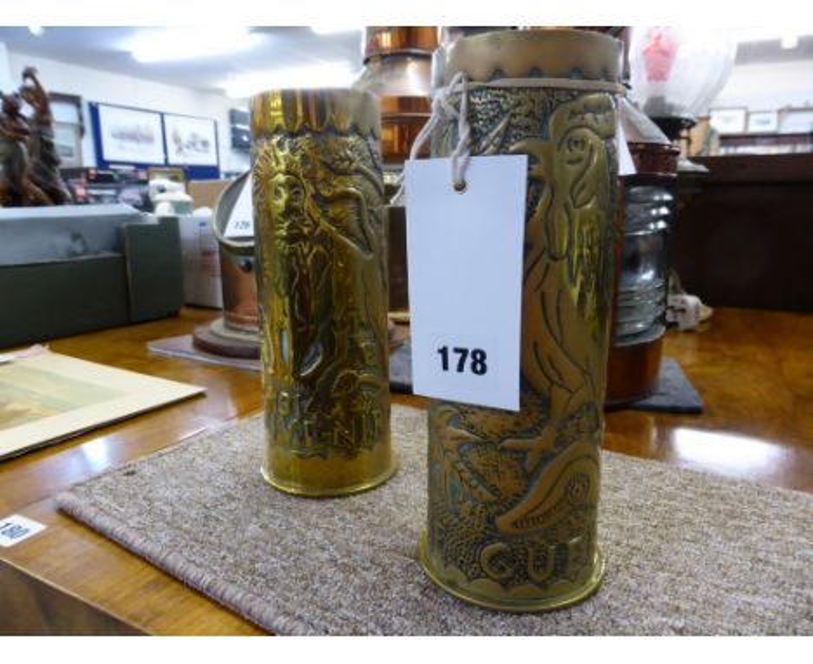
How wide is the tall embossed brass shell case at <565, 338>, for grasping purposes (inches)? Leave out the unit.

3.6

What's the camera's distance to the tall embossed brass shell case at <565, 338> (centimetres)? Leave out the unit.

42.9

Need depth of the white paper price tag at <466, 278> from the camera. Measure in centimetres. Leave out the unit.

42.6

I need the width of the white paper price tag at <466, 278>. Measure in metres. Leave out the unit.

0.054

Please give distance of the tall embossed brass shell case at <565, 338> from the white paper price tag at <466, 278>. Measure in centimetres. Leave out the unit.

5.6

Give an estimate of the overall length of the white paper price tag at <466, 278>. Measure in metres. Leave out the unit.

0.118

